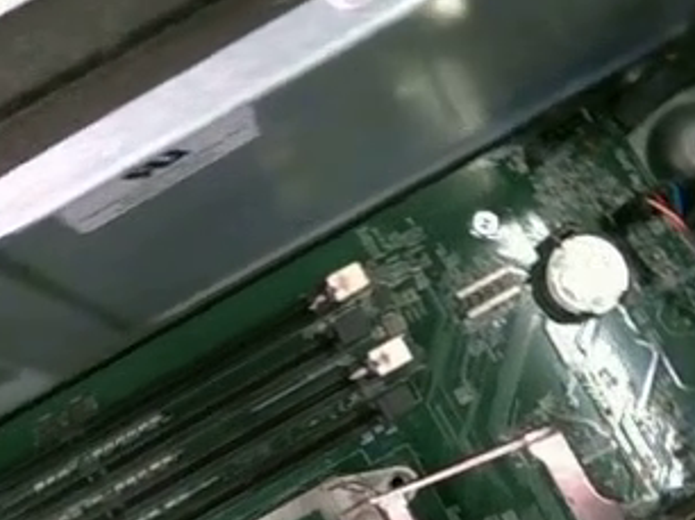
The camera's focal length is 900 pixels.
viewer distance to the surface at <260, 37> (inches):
3.3
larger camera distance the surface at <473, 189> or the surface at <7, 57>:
surface at <473, 189>
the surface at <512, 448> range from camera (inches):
8.6
